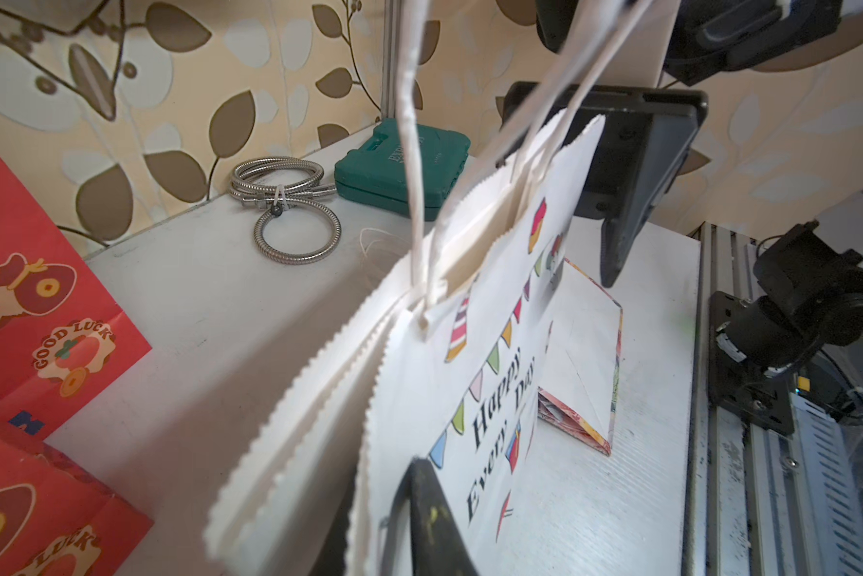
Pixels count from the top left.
how much to move the arm left or right and up or down so it lines up with the bag at 27,522
Left by 19.5 cm; down by 9.2 cm
If the gripper moves 2 cm in the direction it points, is it still short of the bag at 27,522, or not?
Yes
